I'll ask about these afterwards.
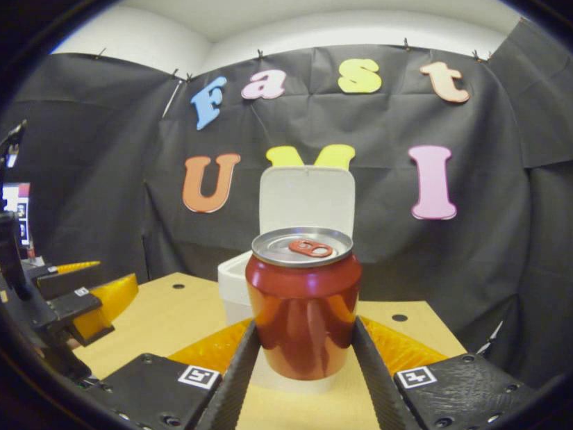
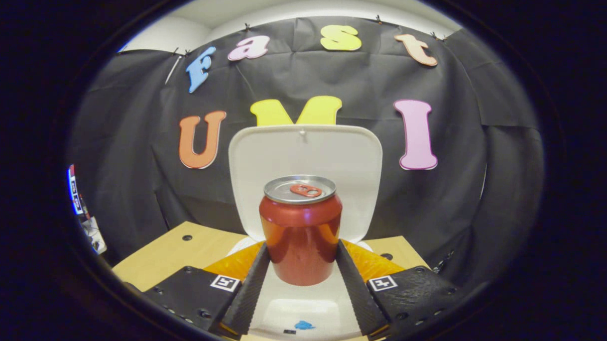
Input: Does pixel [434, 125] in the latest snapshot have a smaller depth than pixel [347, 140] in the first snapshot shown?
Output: yes
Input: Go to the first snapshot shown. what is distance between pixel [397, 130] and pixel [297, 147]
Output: 41.3 centimeters
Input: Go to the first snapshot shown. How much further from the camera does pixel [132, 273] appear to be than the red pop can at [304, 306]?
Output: 89.2 centimeters
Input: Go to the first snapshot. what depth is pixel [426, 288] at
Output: 68.5 centimeters
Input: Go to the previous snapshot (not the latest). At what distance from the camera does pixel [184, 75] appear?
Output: 111.8 centimeters
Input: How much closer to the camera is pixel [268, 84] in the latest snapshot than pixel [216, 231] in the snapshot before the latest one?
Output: 39.4 centimeters
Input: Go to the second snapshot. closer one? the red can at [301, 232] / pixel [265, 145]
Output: the red can at [301, 232]
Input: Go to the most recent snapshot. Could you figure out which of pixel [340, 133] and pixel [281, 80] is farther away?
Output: pixel [281, 80]
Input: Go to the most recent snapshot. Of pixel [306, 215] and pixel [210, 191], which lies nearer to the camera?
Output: pixel [306, 215]
